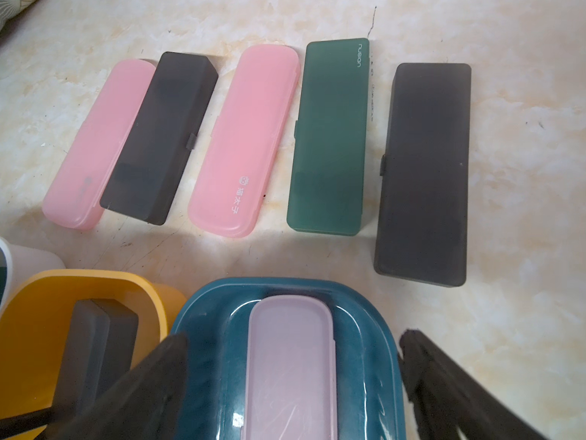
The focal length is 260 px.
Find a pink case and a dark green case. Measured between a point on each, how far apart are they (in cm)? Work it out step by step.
Pink case: at (226, 200), depth ≈ 27.2 cm
Dark green case: at (327, 176), depth ≈ 25.3 cm
Difference in the image plane ≈ 10.7 cm
Depth difference = 27.2 - 25.3 = 1.9 cm
Straight-line distance = √(difference in the image plane² + depth difference²) = √(10.7² + 1.9²) = 10.9 cm
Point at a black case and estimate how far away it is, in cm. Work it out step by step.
Pixel: (142, 183)
Edges: (130, 216), (192, 54)
Apparent span = √((192 - 130)² + (216 - 54)²) = 173 px
True span ≈ 20.3 cm
Distance from the camera = focal length × true span / apparent span = 260 × 20.3 / 173 = 30.5 cm
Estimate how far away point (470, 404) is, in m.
0.065
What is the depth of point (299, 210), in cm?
25.0
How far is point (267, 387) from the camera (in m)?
0.215
